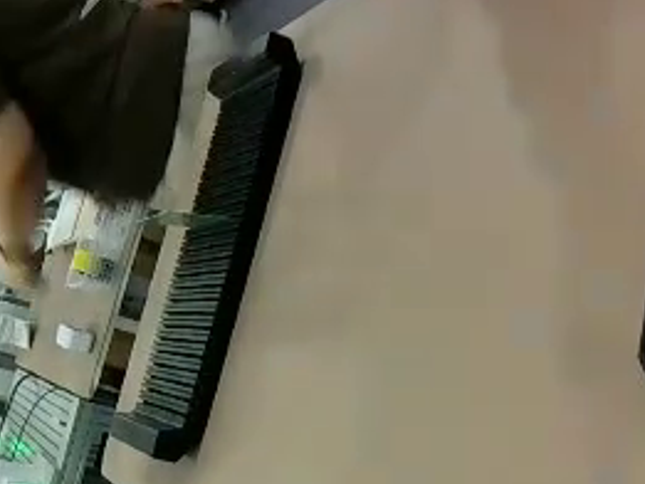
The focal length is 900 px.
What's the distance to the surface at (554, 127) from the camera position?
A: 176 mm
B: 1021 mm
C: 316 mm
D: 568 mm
D
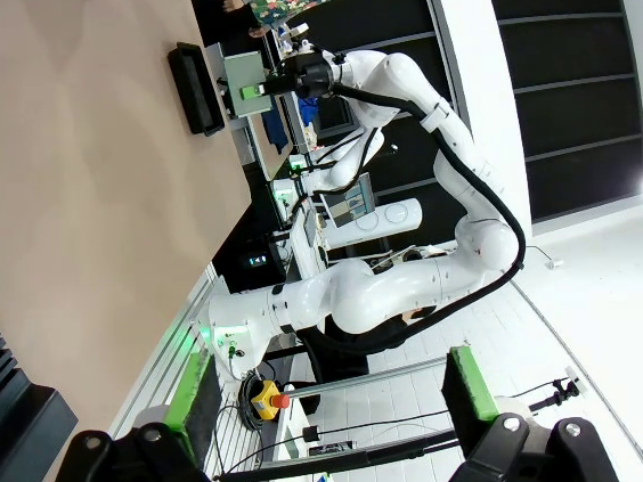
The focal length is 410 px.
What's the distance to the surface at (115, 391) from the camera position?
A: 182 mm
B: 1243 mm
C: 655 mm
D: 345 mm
D
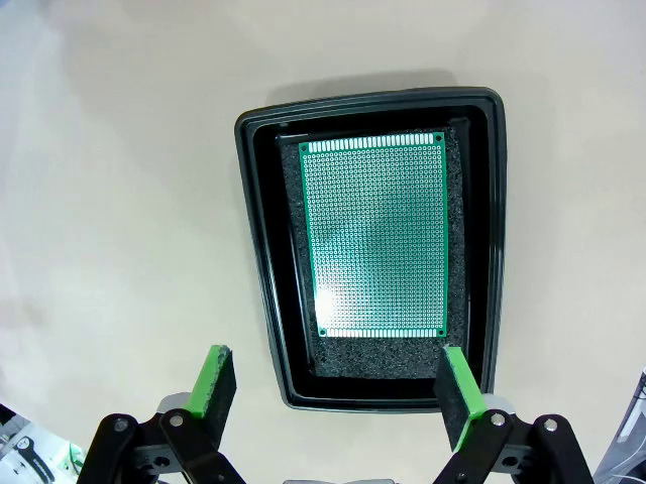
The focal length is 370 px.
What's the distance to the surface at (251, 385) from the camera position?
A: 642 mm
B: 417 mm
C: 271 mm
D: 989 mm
C
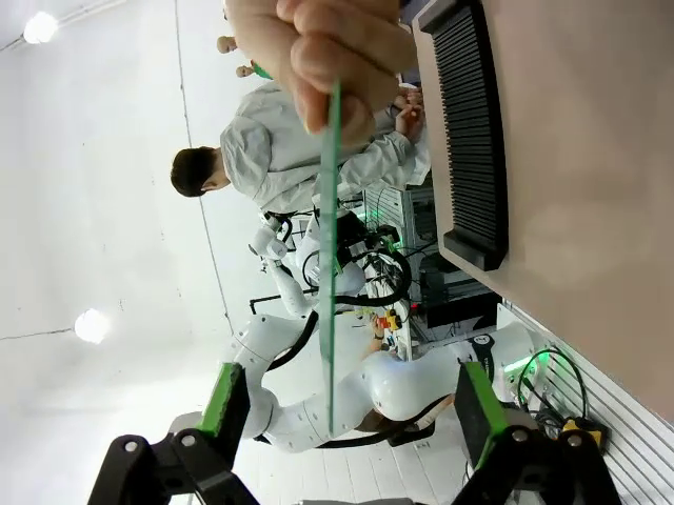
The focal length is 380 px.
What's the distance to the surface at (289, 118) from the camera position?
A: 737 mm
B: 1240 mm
B
